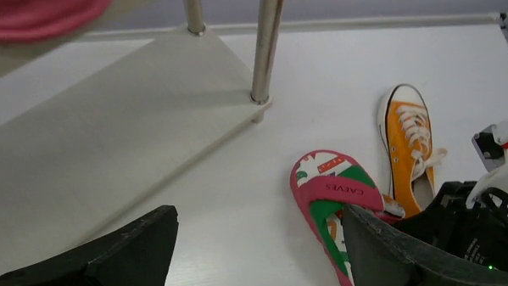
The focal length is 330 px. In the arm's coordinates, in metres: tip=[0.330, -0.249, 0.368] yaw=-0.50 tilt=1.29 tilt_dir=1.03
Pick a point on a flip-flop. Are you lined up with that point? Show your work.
Flip-flop: pixel (329, 180)
Going straight down, the gripper lands at: (237, 280)
Gap right in the picture ≈ 0.114 m
Gap up in the picture ≈ 0.118 m
Picture right, in the arm's axes = (cos(yaw), sin(yaw)) = (cos(-0.50), sin(-0.50)) = (0.878, -0.479)
Picture up, in the arm's axes = (-sin(yaw), cos(yaw)) = (0.479, 0.878)
Move = gap right · picture right + gap up · picture up = 0.114 · (0.878, -0.479) + 0.118 · (0.479, 0.878) = (0.157, 0.049) m
New position = tip + move = (0.330, -0.249) + (0.157, 0.049) = (0.487, -0.200) m
Length of the move = √(0.157² + 0.049²) = 0.164 m
Lined up (within 0.02 m)? 0.164 ≥ 0.02, so no
